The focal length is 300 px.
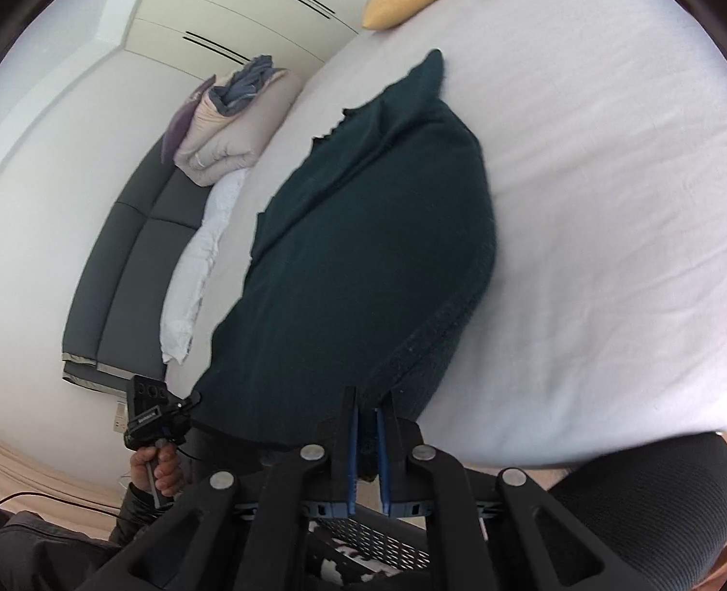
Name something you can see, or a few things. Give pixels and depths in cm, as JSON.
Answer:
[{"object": "folded beige duvet", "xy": [228, 128], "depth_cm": 114.3}, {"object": "garment", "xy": [363, 254], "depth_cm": 23.4}, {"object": "white pillow", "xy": [194, 278], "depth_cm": 107.3}, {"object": "dark grey headboard", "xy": [122, 254], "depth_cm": 121.0}]

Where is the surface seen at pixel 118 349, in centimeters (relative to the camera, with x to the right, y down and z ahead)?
(-125.5, 24.7, 110.8)

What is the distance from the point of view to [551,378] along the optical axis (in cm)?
11.2

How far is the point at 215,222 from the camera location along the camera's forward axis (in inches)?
48.55

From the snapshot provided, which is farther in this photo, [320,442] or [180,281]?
[180,281]

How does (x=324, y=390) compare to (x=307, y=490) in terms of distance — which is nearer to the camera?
(x=307, y=490)

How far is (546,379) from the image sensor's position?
11.4 centimetres

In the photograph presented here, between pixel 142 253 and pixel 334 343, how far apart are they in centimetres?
161.4

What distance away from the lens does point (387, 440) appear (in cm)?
8.2

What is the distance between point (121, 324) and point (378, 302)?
5.178ft

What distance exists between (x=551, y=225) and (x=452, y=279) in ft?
0.221

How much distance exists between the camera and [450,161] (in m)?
0.209

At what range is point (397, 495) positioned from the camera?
62 mm

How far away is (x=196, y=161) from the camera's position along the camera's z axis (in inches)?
49.21

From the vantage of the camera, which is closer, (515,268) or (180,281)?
(515,268)

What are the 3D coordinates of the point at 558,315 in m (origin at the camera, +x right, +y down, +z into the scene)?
(0.094, 0.008, 0.120)

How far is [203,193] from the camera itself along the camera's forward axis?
151.9cm

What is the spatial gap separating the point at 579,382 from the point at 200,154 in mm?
1623
